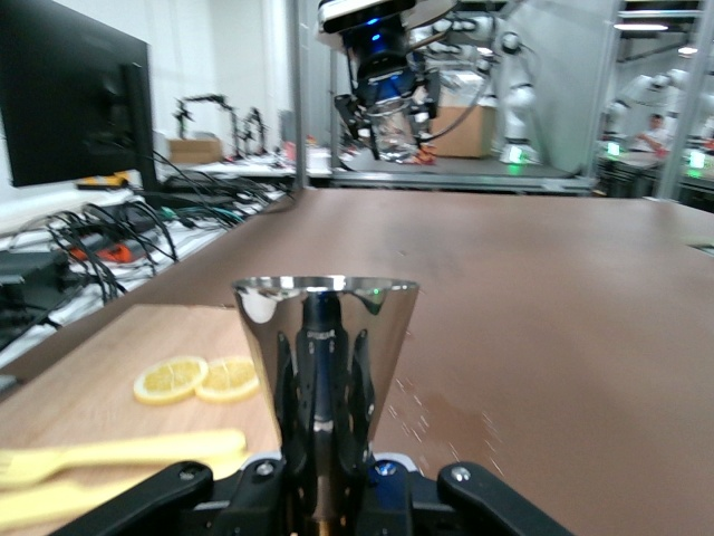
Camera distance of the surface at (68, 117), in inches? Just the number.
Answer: 32.3
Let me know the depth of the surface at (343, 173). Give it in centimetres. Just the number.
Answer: 200.8
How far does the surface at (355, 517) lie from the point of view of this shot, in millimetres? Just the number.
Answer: 91
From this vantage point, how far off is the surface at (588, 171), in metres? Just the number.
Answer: 1.957
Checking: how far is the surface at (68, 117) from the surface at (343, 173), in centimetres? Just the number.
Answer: 128.9
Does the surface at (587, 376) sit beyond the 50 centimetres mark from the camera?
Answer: no
